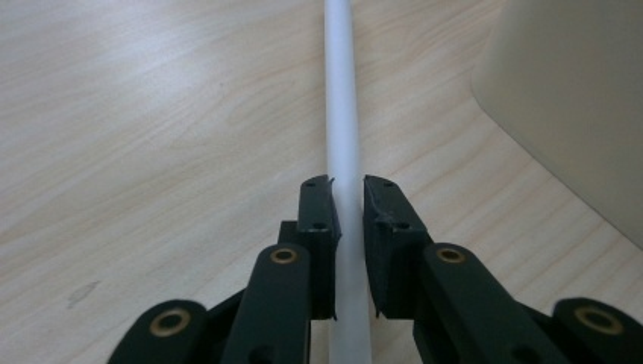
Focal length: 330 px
Find the depth of pixel <8, 173>.

0.136 m

What is the distance between the camera and the cream bin at pixel <577, 97>?

0.107 m

Estimate depth: the thin white rod at pixel <343, 114>.

0.123 m

How far is it from the thin white rod at pixel <343, 114> over to pixel <159, 223>?

0.081 m

Please tell me the depth of pixel <85, 143> as seen from the camera.

0.142 m

